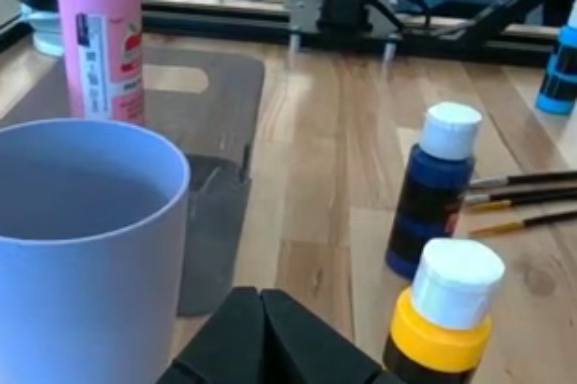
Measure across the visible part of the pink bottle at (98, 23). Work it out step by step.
Actual size ≈ 4.8 cm
Edges: (61, 26), (142, 20)
Size in pixels = √((142 - 61)² + (26 - 20)²) = 81 px
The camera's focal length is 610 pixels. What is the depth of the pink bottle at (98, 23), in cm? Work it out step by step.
Depth = focal length × actual size / size in pixels = 610 × 4.8 / 81 = 36.1 cm
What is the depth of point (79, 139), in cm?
21.5
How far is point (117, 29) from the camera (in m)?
0.36
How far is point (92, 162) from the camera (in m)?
0.22
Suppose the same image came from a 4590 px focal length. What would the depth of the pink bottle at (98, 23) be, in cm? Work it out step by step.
Depth = focal length × actual size / size in pixels = 4590 × 4.8 / 81 = 272.0 cm
